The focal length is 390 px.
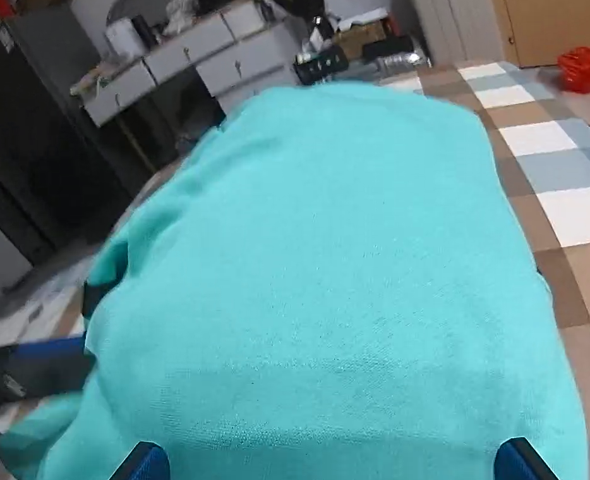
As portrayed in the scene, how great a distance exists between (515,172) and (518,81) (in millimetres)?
240

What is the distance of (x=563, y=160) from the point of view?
283mm

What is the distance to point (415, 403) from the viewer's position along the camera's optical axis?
9.6 cm

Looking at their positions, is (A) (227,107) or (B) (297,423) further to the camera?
(A) (227,107)

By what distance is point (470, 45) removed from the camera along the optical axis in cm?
111.3

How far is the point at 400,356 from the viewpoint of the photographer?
10.5 centimetres

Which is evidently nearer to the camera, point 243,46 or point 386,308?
point 386,308

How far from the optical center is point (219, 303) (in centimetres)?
12.8

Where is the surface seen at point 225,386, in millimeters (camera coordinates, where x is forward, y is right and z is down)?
(107, -21, 42)

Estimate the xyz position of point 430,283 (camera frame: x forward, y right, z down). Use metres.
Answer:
(0.120, 0.044, 0.013)

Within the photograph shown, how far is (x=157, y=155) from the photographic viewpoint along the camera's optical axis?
1841 millimetres

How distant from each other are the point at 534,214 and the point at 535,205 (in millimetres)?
13

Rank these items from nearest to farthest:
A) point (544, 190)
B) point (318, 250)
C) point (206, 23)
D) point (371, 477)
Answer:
point (371, 477) < point (318, 250) < point (544, 190) < point (206, 23)

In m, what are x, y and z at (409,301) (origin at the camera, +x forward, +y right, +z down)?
(0.116, 0.035, 0.019)

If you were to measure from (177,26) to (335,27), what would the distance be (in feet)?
1.984

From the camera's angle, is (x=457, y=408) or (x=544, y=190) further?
(x=544, y=190)

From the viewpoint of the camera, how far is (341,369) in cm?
10.4

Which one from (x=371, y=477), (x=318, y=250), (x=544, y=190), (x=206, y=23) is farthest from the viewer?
(x=206, y=23)

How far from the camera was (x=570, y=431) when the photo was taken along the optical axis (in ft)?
0.309

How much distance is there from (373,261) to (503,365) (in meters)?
0.054

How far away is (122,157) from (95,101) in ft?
1.094

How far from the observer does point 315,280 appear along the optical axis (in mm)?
126

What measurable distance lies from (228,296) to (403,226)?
6.7 centimetres
